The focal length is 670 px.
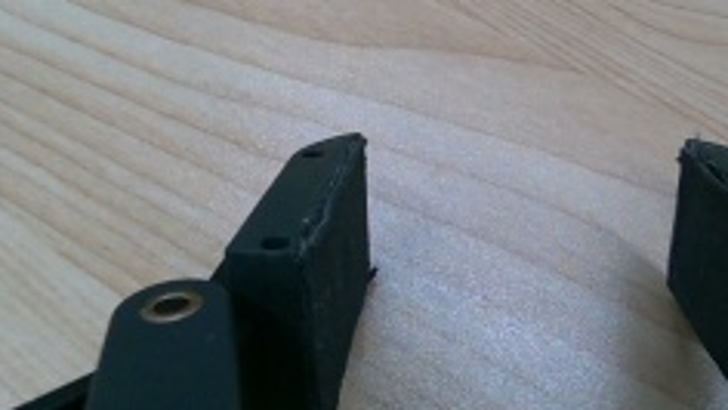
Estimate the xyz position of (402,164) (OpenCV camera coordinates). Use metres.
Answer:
(0.007, -0.007, 0.121)

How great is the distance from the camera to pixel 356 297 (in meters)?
0.094

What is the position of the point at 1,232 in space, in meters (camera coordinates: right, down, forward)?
(-0.058, 0.004, 0.120)

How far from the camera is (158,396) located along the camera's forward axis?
5.8 cm

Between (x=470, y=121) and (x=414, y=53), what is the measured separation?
2.1cm

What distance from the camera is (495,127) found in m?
0.124

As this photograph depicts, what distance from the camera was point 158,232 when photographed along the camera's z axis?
0.117m

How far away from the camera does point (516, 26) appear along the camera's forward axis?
138 mm

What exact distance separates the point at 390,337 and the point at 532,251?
2.7cm

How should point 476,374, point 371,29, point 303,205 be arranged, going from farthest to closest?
point 371,29 > point 476,374 > point 303,205

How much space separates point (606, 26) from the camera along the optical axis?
13.7cm

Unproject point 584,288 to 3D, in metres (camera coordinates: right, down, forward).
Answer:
(0.035, 0.013, 0.105)

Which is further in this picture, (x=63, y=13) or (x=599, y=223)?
(x=63, y=13)

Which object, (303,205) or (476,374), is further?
(476,374)

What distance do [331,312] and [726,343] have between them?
4.7cm

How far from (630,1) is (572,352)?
0.277 feet

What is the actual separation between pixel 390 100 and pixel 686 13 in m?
0.070

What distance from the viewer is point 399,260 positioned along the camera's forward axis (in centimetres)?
11.1

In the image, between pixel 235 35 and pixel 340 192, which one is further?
pixel 235 35

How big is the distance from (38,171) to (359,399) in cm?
7.1

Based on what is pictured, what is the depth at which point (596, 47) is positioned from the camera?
0.438 ft

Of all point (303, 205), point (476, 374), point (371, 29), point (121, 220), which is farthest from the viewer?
point (371, 29)

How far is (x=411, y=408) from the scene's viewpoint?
9.7 cm
